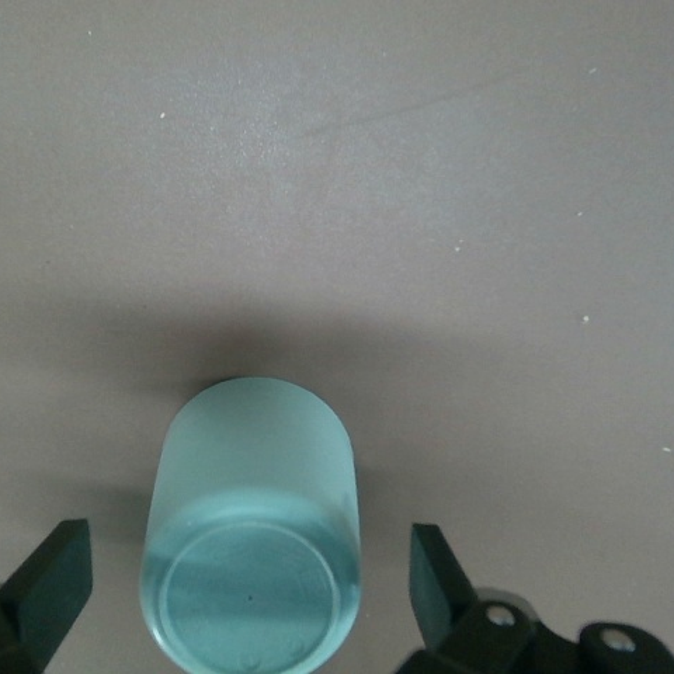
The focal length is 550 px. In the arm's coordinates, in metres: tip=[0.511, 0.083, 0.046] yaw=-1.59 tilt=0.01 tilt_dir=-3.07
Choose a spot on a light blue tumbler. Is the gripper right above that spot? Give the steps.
Light blue tumbler: pixel (252, 562)
Where the gripper would land: (255, 536)
Gap right in the picture ≈ 0.002 m
Gap up in the picture ≈ 0.011 m, after correcting for the viewing angle (in raw pixels, the point is below the landing spot)
Picture right, in the arm's axes = (cos(yaw), sin(yaw)) = (cos(-1.59), sin(-1.59)) = (-0.019, -1.000)
Picture up, in the arm's axes = (-sin(yaw), cos(yaw)) = (1.000, -0.019)
Move = gap right × picture right + gap up × picture up = 0.002 × (-0.019, -1.000) + 0.011 × (1.000, -0.019) = (0.011, -0.002) m
Goal = tip + move = (0.511, 0.083) + (0.011, -0.002) = (0.522, 0.081) m
Length of the move = √(0.011² + (-0.002)²) = 0.011 m
Lined up (within 0.02 m)? 0.011 < 0.02, so yes
